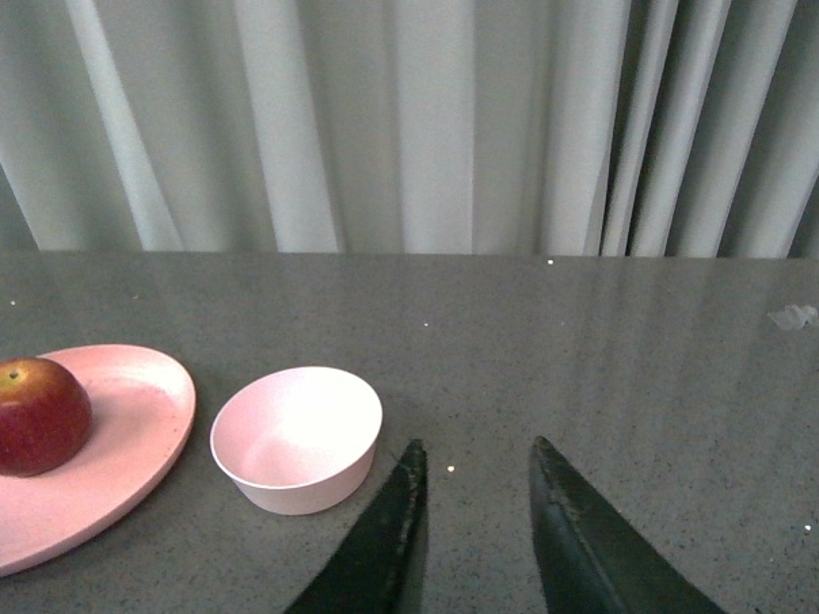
Question: how much do we shift the wrist sideways to center the fingers on the bowl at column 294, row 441
I need it in inches.
Answer: It comes to 4.7 inches to the left.

Question: Which way to the plate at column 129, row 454 from the tool tip, left or right?
Answer: Confirmed: left.

Question: how far in front of the tool tip is the bowl, along the approach
I need it in inches.
Answer: 9.8 inches from the fingertips.

